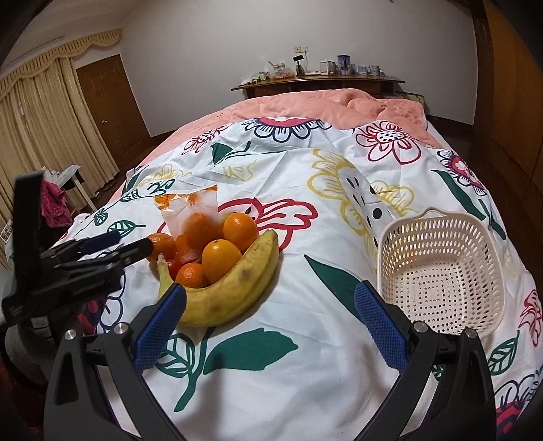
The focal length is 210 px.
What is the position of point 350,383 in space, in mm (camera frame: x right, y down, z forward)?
(50, 100, 95)

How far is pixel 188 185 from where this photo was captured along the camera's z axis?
33.7cm

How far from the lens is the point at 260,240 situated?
173 millimetres

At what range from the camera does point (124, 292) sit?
184mm

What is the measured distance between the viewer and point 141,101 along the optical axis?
9.540 feet

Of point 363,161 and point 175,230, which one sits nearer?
point 175,230

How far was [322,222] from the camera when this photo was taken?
8.43 inches

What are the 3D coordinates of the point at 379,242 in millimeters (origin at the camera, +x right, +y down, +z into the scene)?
(131, 23, 224)

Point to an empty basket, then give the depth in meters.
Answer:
[441, 271], 0.217 meters

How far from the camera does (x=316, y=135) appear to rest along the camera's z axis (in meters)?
0.453

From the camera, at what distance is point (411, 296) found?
8.65 inches

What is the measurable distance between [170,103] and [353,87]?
2921 mm

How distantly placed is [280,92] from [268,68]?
602 millimetres

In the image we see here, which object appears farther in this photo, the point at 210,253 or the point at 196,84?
the point at 196,84

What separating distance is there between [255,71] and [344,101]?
7.006 ft

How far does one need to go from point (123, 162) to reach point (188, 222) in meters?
3.863

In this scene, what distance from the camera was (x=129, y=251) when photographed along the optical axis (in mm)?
155

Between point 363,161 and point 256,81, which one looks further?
point 256,81
